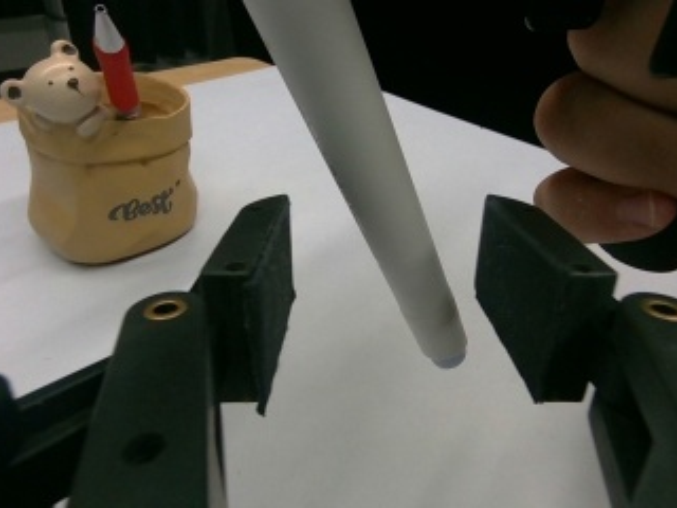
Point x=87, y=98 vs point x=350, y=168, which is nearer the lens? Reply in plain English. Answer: Point x=350, y=168 is closer.
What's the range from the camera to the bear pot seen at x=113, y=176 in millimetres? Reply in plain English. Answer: I'd estimate 217 millimetres.
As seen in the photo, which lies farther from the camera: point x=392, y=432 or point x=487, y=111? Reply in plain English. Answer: My answer is point x=487, y=111.
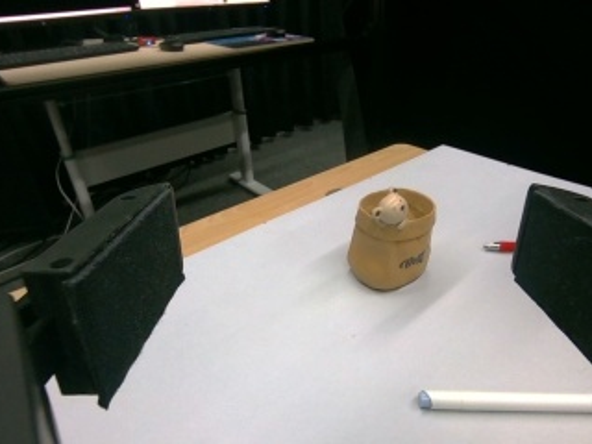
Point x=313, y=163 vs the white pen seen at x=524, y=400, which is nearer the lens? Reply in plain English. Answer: The white pen seen at x=524, y=400 is closer.
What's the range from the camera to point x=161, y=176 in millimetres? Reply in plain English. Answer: I'd estimate 2278 millimetres.
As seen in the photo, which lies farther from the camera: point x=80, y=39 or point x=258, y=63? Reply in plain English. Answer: My answer is point x=80, y=39.
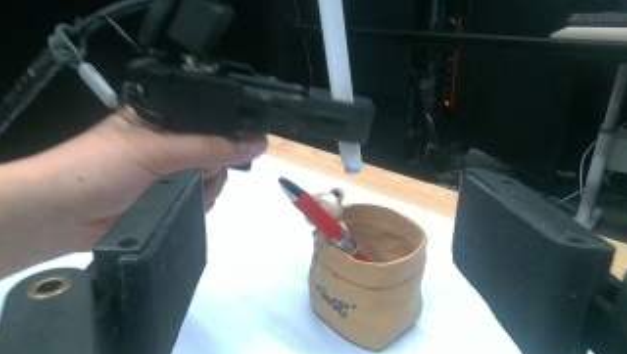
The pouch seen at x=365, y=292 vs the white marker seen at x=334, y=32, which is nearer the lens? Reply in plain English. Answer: The white marker is closer.
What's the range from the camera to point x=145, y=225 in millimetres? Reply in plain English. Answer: I'd estimate 74 millimetres.
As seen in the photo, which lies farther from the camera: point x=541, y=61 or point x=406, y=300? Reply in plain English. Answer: My answer is point x=541, y=61.
